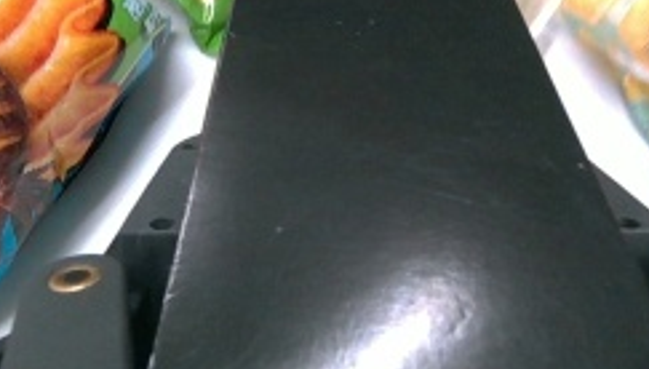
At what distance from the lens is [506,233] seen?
72mm

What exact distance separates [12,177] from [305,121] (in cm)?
12.4

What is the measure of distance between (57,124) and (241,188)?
0.130 metres

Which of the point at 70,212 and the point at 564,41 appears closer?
the point at 70,212

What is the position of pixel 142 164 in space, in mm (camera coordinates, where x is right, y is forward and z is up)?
(-74, 235, 8)

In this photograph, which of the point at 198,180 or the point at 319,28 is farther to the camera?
the point at 319,28

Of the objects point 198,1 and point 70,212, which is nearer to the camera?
point 70,212

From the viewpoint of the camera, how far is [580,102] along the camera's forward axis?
29.6cm

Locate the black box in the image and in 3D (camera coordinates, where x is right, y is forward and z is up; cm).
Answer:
(399, 84), at (1.1, 8.8, 1.5)

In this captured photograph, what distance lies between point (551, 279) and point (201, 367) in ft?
0.131

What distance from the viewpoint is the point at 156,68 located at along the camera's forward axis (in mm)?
266

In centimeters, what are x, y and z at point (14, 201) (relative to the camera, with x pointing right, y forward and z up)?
(-9.2, 17.1, -0.5)

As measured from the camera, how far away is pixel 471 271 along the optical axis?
6.8 centimetres

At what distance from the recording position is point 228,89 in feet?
0.282

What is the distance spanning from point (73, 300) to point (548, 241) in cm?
5.7

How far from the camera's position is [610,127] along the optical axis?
0.288 m

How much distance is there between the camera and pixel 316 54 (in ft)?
0.302

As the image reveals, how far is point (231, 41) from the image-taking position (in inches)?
3.66
